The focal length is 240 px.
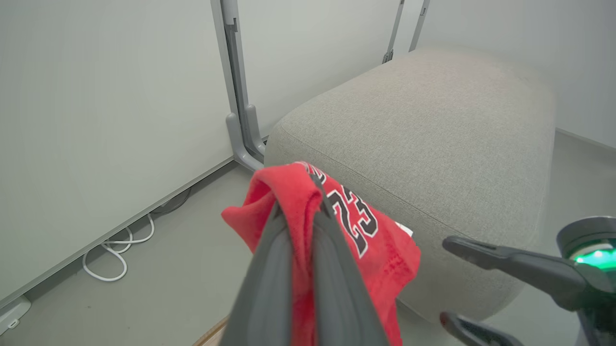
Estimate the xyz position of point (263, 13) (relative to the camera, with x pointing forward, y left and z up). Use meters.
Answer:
(0.668, 0.130, 0.443)

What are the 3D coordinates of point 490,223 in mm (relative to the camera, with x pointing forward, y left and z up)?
(340, -270, -85)

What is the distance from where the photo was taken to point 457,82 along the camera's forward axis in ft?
2.150

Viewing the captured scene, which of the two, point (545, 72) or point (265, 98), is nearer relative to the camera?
point (265, 98)

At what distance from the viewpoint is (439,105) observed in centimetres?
55.3

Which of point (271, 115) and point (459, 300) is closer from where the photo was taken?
point (459, 300)

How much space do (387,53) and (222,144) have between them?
1173 millimetres

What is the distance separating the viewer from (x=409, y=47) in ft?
4.412

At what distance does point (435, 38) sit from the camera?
1227 mm

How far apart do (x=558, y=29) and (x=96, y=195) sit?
1.709 m

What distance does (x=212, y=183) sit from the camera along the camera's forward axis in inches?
33.54

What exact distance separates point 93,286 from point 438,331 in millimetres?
854

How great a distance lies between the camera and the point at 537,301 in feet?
1.835

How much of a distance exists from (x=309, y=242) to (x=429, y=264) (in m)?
0.376

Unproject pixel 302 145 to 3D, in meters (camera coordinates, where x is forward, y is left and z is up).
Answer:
(0.496, 0.012, 0.043)

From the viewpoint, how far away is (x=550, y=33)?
922 millimetres

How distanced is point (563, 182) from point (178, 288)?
1353mm

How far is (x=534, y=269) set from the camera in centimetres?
11.9

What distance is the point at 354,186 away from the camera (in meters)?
0.427

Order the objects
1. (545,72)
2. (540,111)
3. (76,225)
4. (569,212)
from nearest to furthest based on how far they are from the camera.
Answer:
(76,225) → (540,111) → (569,212) → (545,72)

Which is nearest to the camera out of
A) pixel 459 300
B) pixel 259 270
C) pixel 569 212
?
pixel 259 270

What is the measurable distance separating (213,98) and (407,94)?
1.750 feet

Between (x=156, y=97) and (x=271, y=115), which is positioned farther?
(x=271, y=115)
